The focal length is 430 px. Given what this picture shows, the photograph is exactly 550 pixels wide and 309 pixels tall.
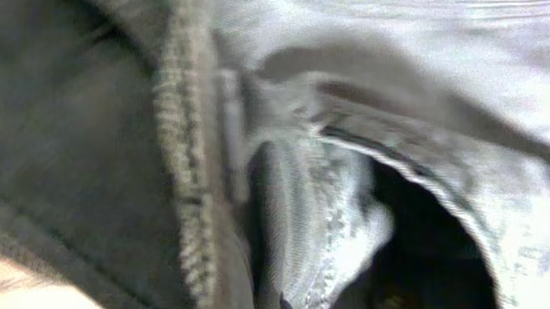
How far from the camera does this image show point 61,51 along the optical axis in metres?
0.178

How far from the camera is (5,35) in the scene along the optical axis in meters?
0.169

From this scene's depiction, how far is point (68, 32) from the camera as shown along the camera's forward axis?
0.179m

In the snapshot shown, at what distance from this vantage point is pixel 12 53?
0.559 feet

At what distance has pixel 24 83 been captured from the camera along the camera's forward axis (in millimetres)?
172

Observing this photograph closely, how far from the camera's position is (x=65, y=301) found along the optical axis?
0.189 metres
